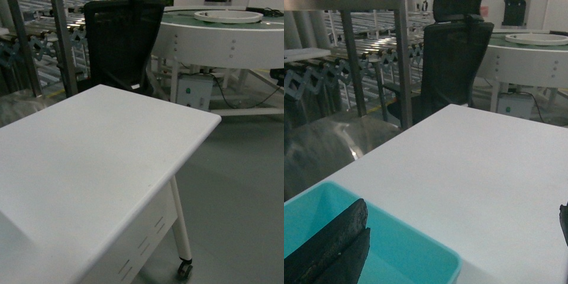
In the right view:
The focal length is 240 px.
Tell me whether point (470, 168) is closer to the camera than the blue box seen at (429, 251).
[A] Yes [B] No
B
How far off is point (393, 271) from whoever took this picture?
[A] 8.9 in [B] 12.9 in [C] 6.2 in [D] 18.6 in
B
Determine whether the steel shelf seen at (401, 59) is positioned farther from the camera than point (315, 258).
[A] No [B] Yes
B
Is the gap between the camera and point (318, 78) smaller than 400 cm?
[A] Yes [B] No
A
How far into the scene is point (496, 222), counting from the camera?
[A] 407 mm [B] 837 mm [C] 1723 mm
A
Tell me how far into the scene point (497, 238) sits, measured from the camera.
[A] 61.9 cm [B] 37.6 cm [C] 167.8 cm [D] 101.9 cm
B
